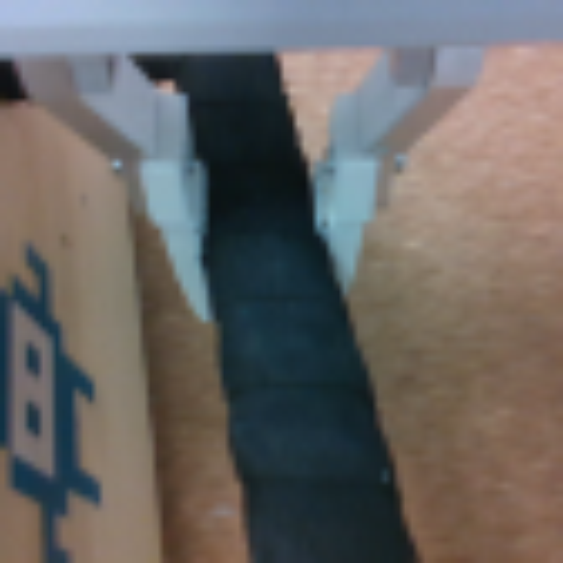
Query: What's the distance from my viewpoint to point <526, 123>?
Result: around 351 millimeters
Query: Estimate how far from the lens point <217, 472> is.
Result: around 280 millimeters
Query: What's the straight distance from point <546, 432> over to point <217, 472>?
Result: around 129 millimeters
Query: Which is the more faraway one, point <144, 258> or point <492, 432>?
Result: point <144, 258>
